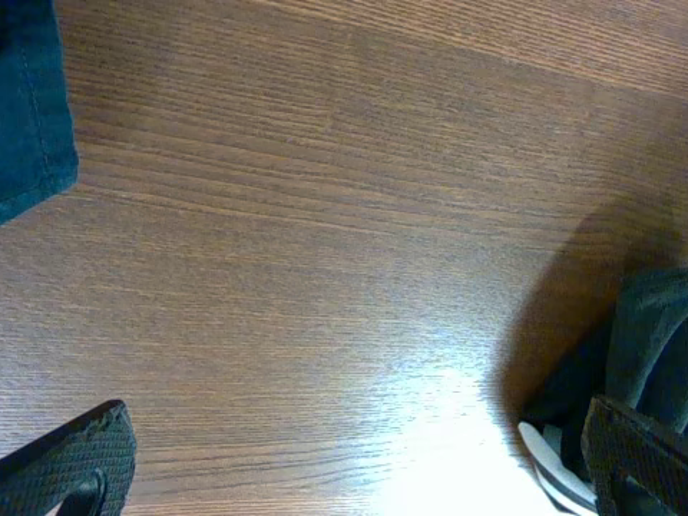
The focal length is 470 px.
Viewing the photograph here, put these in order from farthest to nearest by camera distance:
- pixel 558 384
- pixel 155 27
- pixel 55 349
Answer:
1. pixel 558 384
2. pixel 55 349
3. pixel 155 27

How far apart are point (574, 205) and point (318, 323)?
0.176 meters

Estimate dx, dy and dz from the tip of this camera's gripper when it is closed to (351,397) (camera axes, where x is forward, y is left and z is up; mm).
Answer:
(193, -2, -53)

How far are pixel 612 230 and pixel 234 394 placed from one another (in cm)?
26.2

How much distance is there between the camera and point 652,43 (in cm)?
27.3

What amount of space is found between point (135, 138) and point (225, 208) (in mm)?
53

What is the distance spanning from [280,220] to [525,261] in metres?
0.156

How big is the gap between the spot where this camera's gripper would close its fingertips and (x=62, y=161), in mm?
163

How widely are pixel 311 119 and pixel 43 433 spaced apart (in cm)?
22.0

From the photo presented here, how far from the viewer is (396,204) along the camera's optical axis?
0.263 meters

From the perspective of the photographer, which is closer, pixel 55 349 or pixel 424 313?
pixel 55 349

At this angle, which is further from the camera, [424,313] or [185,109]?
[424,313]

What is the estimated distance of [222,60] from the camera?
0.744 feet

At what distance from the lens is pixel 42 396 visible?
24.8 cm

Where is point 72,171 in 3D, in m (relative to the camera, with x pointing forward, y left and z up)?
(0.193, 0.111, 0.035)

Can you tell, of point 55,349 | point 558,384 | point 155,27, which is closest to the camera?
point 155,27

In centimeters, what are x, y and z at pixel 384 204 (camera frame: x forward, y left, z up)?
(26.2, -2.3, 3.0)

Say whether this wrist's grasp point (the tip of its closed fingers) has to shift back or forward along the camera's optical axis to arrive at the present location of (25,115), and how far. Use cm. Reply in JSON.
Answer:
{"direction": "forward", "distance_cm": 7.1}

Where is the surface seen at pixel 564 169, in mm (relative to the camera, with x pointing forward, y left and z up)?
(281, -136, 54)

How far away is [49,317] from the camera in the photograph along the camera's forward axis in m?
0.239

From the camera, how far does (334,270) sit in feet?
0.869

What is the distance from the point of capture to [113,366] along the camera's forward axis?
0.252 metres

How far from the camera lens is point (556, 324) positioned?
1.011 ft

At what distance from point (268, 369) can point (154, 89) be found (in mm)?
159

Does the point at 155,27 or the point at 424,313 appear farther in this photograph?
the point at 424,313

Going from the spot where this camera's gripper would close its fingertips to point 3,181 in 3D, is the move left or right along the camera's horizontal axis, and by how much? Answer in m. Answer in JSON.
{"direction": "left", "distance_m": 0.127}

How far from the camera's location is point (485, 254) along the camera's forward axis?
283 mm
